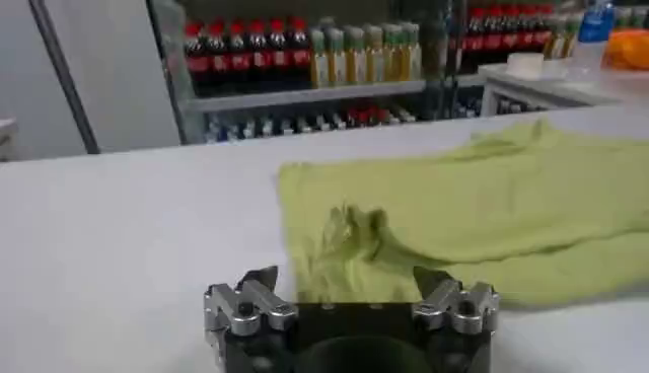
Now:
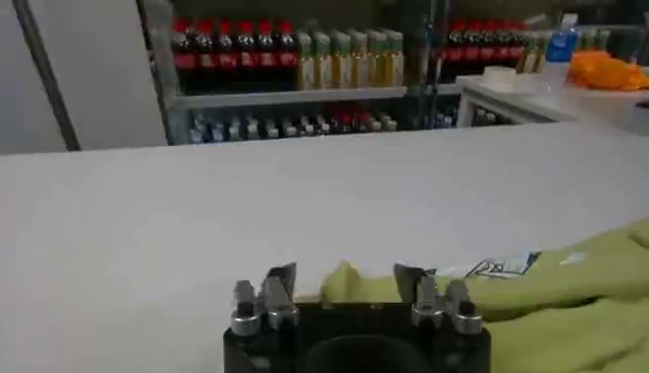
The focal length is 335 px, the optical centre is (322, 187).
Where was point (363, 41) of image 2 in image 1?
[378, 34]
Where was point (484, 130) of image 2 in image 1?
[510, 117]
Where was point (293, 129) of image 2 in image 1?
[308, 128]
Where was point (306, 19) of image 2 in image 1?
[322, 17]
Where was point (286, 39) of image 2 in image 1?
[299, 36]
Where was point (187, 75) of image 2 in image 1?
[200, 78]
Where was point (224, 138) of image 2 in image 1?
[238, 139]
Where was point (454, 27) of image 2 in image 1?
[474, 15]
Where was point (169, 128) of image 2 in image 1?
[184, 132]
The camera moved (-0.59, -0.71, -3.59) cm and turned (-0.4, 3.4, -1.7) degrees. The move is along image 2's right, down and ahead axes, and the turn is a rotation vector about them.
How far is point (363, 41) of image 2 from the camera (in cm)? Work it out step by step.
Same point in image 1: (378, 34)
Lens distortion: small
Corrected for the turn = (378, 34) rotated by (0.4, -3.4, 1.7) degrees = (362, 34)
Parallax in y = 34 - 41 = -7 px, too small to triangulate
Estimated depth ≈ 124.5 cm
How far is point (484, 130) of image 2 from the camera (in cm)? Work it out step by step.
Same point in image 1: (510, 117)
Lens distortion: small
Corrected for the turn = (510, 117) rotated by (0.4, -3.4, 1.7) degrees = (487, 122)
Parallax in y = 122 - 130 = -8 px, too small to triangulate
Estimated depth ≈ 65.4 cm
